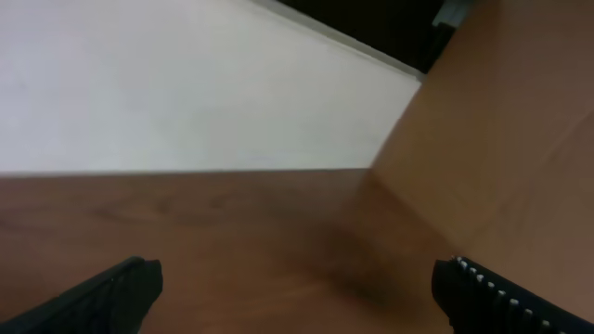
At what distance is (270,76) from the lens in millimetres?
625

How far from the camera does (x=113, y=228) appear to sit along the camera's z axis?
460 mm

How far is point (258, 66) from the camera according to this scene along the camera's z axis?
59.3 cm

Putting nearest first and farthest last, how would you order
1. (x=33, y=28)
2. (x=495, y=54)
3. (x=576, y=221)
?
(x=33, y=28) < (x=576, y=221) < (x=495, y=54)

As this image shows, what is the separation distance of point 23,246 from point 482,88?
1058mm

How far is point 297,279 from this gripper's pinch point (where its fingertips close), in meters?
0.475

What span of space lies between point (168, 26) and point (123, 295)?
1.579 ft

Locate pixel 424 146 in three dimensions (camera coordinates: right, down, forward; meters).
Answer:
(0.414, -0.071, 0.994)

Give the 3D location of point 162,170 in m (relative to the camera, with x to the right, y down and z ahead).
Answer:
(-0.277, 0.005, 0.612)

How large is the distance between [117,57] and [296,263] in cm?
45.4

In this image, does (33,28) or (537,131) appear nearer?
(33,28)

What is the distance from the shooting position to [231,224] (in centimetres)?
58.1

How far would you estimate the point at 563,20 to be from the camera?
0.733 meters

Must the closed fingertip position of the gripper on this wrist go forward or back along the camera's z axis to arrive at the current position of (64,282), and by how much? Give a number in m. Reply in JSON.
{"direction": "forward", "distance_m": 0.273}

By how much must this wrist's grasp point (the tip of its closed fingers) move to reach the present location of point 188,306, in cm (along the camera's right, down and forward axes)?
(-15.1, 15.8, 31.7)

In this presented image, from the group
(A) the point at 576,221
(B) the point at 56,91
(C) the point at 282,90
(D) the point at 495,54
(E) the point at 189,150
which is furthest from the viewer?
(D) the point at 495,54

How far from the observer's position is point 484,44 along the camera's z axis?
2.806ft

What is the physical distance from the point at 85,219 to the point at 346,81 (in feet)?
2.043

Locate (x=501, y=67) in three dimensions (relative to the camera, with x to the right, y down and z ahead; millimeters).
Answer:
(561, -278, 827)

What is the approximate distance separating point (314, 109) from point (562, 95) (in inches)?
24.27

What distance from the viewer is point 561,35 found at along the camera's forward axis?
29.06 inches

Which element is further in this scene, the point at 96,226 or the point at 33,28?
the point at 96,226

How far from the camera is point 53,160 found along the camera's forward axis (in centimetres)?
47.8

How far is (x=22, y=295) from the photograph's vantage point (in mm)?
340

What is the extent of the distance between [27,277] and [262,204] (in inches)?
15.89

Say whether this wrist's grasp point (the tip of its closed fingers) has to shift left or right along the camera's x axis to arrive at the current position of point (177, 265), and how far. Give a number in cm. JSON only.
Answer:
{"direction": "left", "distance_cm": 18.4}
